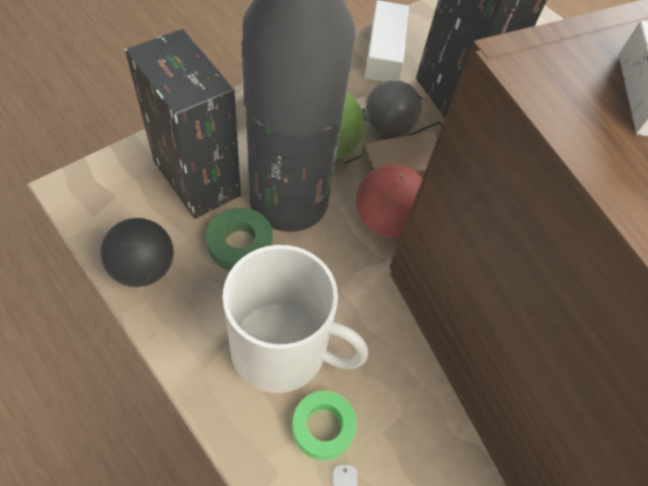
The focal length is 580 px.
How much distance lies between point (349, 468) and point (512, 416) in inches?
5.74

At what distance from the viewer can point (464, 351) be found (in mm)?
502

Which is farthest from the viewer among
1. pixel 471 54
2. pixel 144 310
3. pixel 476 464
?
pixel 144 310

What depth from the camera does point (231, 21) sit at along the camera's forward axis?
181.1 centimetres

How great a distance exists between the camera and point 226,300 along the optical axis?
45.5 cm

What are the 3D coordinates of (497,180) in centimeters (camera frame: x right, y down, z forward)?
(11.4, -4.1, 37.8)

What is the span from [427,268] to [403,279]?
61mm

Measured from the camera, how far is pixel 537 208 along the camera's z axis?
0.349 metres

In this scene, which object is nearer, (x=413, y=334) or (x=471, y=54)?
(x=471, y=54)

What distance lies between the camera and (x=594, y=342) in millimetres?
339

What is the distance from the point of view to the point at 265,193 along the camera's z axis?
0.578 m

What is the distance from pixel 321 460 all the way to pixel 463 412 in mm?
139

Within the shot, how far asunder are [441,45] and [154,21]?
1.354 meters

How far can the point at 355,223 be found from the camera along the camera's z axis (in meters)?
0.638

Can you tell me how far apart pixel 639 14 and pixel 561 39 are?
7.1 centimetres

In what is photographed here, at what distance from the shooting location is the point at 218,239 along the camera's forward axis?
591 millimetres

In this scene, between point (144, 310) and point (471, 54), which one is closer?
point (471, 54)

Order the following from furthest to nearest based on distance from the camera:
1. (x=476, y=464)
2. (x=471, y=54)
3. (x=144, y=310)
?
(x=144, y=310) > (x=476, y=464) > (x=471, y=54)

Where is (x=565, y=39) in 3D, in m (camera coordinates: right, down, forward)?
(0.156, -0.132, 0.370)

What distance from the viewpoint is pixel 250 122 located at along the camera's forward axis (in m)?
0.512

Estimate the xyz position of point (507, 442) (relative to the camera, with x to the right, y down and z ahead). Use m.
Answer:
(0.152, 0.166, 0.482)

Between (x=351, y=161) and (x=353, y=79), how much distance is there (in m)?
0.138

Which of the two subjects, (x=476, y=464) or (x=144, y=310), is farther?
(x=144, y=310)
